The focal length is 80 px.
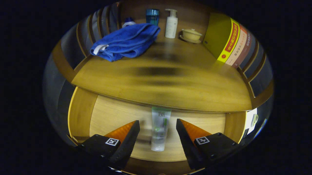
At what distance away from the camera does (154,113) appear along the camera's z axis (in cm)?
21.3

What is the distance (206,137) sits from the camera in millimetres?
61

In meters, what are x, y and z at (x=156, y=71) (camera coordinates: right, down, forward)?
(-0.003, -0.041, 0.143)

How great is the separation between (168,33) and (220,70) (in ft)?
0.822

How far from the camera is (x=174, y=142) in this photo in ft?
0.592

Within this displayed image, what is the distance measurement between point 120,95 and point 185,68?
0.441 ft

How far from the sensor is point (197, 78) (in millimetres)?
138

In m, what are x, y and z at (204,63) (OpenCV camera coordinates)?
(0.116, -0.078, 0.167)

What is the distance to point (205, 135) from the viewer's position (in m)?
0.073

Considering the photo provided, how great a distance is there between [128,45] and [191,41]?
0.242m

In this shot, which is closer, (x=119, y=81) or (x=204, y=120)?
(x=119, y=81)

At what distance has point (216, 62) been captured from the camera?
0.585 ft

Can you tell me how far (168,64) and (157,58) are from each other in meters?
0.034

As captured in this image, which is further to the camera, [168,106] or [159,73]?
[159,73]

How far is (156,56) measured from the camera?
169 millimetres

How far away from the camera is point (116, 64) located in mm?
153

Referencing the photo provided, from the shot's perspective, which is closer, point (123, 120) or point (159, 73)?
point (159, 73)
